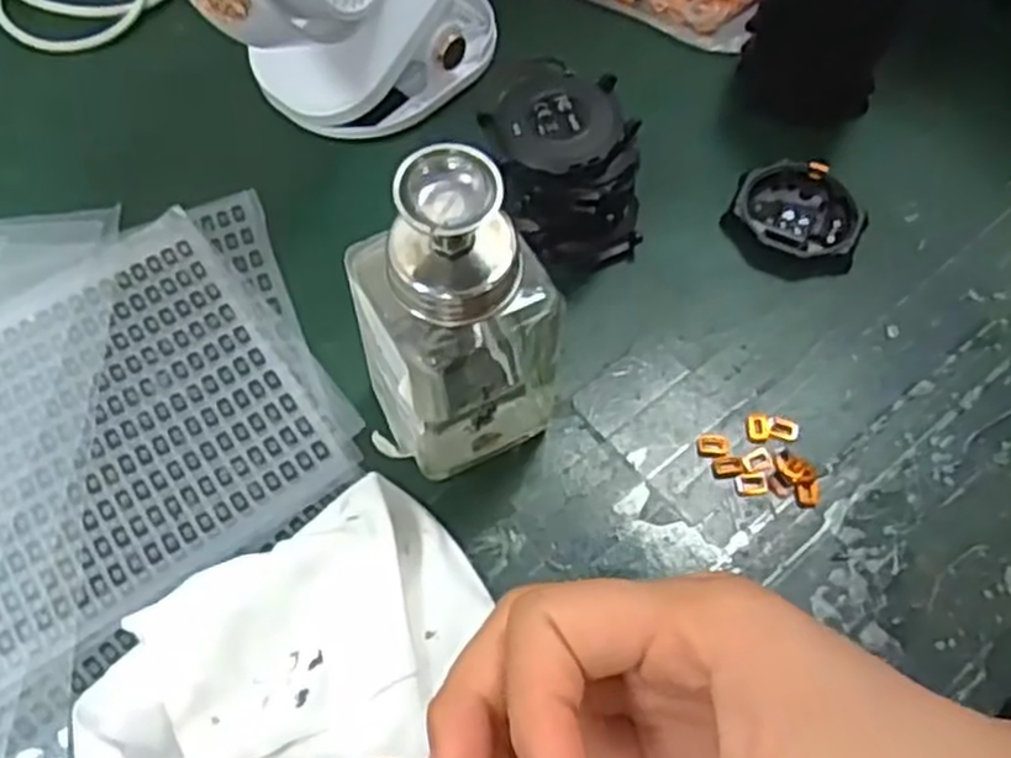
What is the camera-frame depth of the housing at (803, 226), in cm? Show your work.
Edges: (720, 220), (868, 220)
Actual span across the view ≈ 6.1 cm
Span in the image = 868 - 720 = 148 px
Focal length ≈ 900 px
Distance from the camera = focal length · actual span / span in the image = 900 · 6.1 / 148 = 37.1 cm
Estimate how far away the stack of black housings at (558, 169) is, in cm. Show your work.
Edges: (557, 60), (557, 273)
Actual span across the view ≈ 8.3 cm
Span in the image = 273 - 60 = 213 px
Distance from the camera = focal length · actual span / span in the image = 900 · 8.3 / 213 = 35.1 cm
